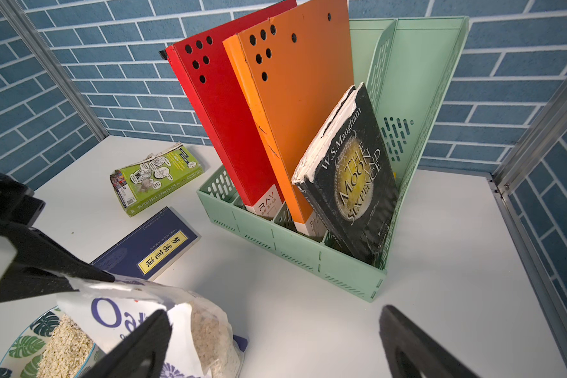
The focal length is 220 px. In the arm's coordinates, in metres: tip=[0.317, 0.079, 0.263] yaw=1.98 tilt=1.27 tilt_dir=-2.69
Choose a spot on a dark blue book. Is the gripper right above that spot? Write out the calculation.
Dark blue book: at (142, 255)
Spot straight below the gripper: below the picture
Error right in the picture ≈ -0.282 m
Error up in the picture ≈ 0.192 m
Picture right, in the arm's axes = (cos(yaw), sin(yaw)) = (cos(1.98), sin(1.98)) = (-0.398, 0.917)
Picture up, in the arm's axes = (-sin(yaw), cos(yaw)) = (-0.917, -0.398)
Move = error right × picture right + error up × picture up = -0.282 × (-0.398, 0.917) + 0.192 × (-0.917, -0.398) = (-0.064, -0.335) m
Goal = tip + move = (0.317, 0.079) + (-0.064, -0.335) = (0.253, -0.256) m
Distance to move = √((-0.064)² + (-0.335)²) = 0.341 m
Lined up (within 0.02 m)? 0.341 ≥ 0.02, so no
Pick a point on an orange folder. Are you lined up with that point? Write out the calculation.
Orange folder: at (290, 55)
Spot straight below the gripper: below the picture
Error right in the picture ≈ 0.024 m
Error up in the picture ≈ 0.238 m
Picture right, in the arm's axes = (cos(yaw), sin(yaw)) = (cos(1.98), sin(1.98)) = (-0.398, 0.917)
Picture up, in the arm's axes = (-sin(yaw), cos(yaw)) = (-0.917, -0.398)
Move = error right × picture right + error up × picture up = 0.024 × (-0.398, 0.917) + 0.238 × (-0.917, -0.398) = (-0.228, -0.073) m
Goal = tip + move = (0.317, 0.079) + (-0.228, -0.073) = (0.089, 0.006) m
Distance to move = √((-0.228)² + (-0.073)²) = 0.239 m
Lined up (within 0.02 m)? 0.239 ≥ 0.02, so no
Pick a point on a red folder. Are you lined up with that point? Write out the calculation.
Red folder: at (198, 58)
Spot straight below the gripper: below the picture
Error right in the picture ≈ -0.082 m
Error up in the picture ≈ 0.247 m
Picture right, in the arm's axes = (cos(yaw), sin(yaw)) = (cos(1.98), sin(1.98)) = (-0.398, 0.917)
Picture up, in the arm's axes = (-sin(yaw), cos(yaw)) = (-0.917, -0.398)
Move = error right × picture right + error up × picture up = -0.082 × (-0.398, 0.917) + 0.247 × (-0.917, -0.398) = (-0.194, -0.174) m
Goal = tip + move = (0.317, 0.079) + (-0.194, -0.174) = (0.123, -0.095) m
Distance to move = √((-0.194)² + (-0.174)²) = 0.261 m
Lined up (within 0.02 m)? 0.261 ≥ 0.02, so no
